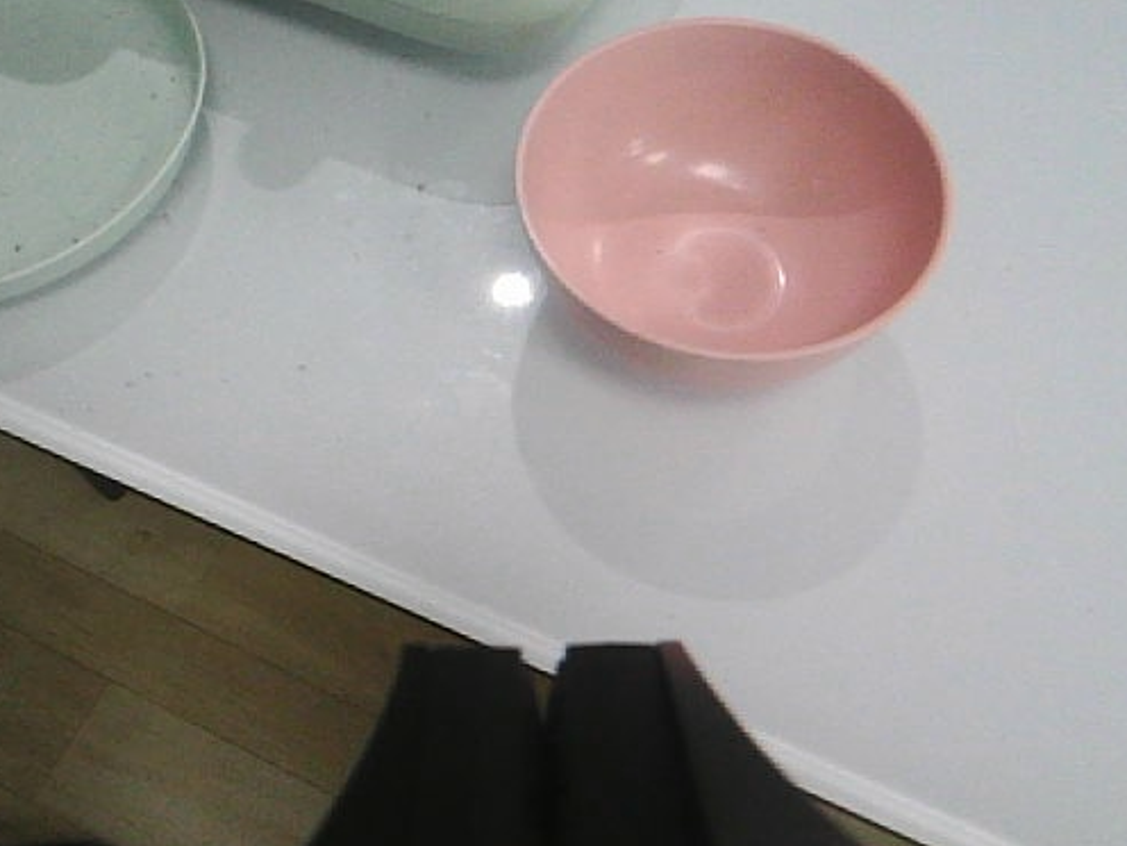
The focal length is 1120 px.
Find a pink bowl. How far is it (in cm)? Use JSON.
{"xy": [735, 189], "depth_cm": 40.6}
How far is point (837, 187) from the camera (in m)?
0.401
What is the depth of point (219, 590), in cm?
115.6
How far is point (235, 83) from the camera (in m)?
0.439
